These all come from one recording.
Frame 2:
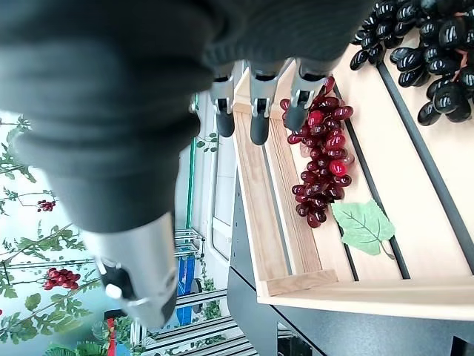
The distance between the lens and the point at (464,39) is 17.3 centimeters.
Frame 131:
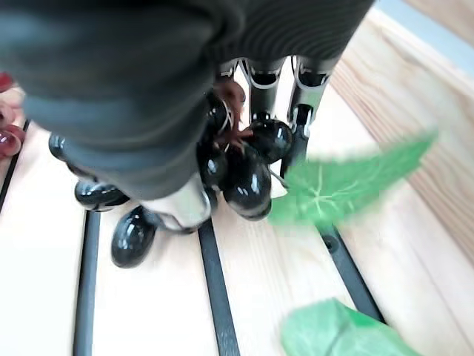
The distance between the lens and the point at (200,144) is 10.3 centimeters.
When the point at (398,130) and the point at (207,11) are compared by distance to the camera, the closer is the point at (207,11).
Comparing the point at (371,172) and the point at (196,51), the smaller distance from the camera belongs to the point at (196,51).
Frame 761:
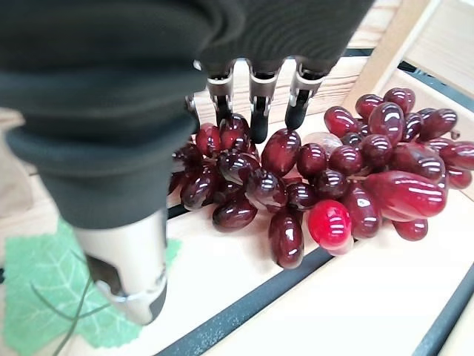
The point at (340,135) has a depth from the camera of 18.9 centimeters.
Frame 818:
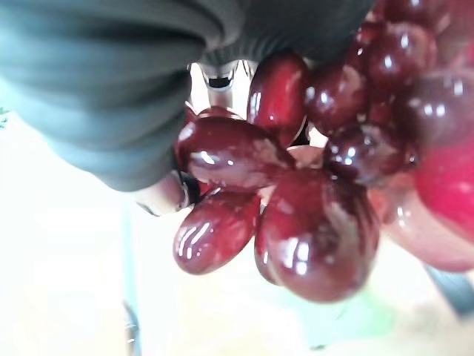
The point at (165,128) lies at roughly 6.4 centimeters from the camera.
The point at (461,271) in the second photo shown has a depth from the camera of 14.2 centimeters.
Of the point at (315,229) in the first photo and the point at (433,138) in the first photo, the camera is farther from the point at (315,229) in the first photo.
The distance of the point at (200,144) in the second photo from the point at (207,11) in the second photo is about 5.7 centimeters.
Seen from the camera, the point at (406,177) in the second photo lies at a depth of 17.6 centimeters.
